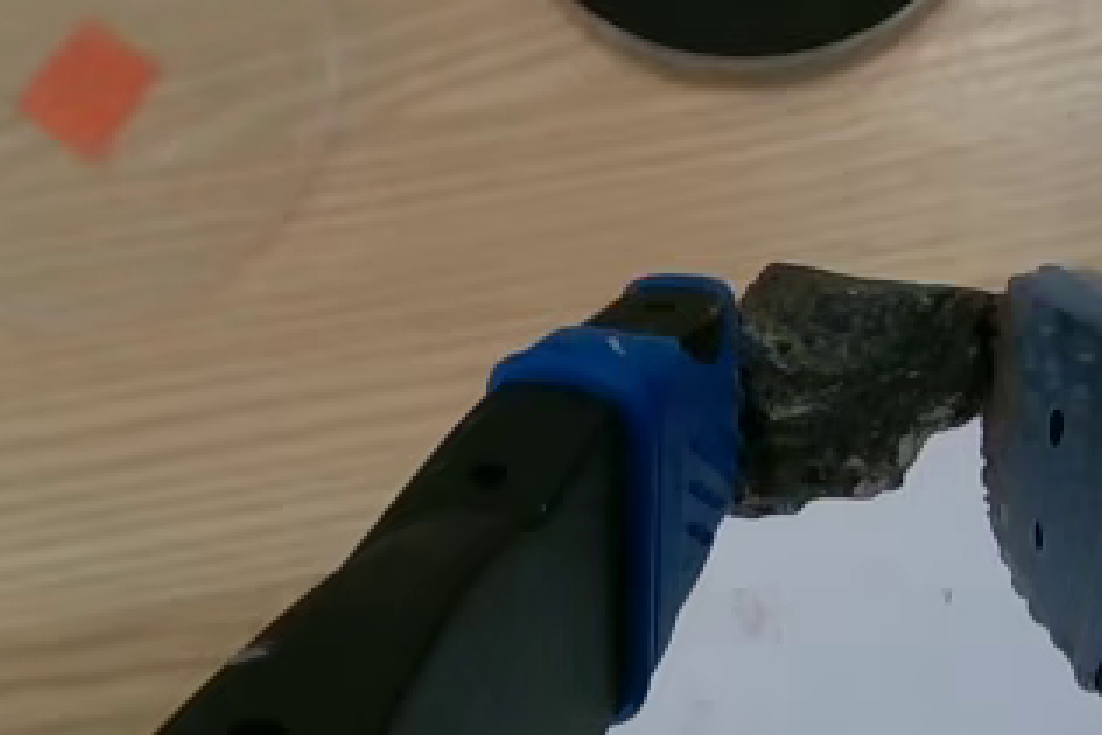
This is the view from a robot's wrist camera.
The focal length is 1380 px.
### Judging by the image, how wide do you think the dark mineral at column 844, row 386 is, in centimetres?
2.4

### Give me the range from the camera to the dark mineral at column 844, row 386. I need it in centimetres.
13.2

